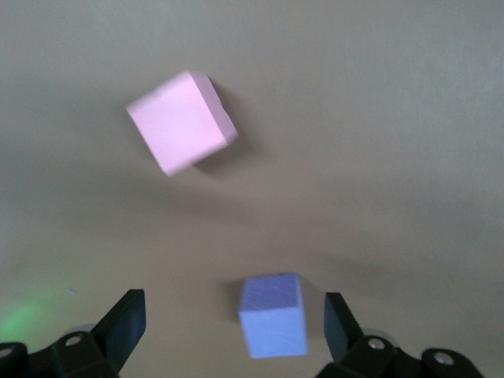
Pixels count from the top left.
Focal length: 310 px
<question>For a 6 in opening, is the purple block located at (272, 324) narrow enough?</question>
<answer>Yes</answer>
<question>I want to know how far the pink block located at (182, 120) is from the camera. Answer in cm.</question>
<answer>24.3 cm</answer>
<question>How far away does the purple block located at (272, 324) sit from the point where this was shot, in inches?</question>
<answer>11.5 in</answer>
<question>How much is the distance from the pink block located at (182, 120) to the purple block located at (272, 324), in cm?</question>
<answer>20.5 cm</answer>
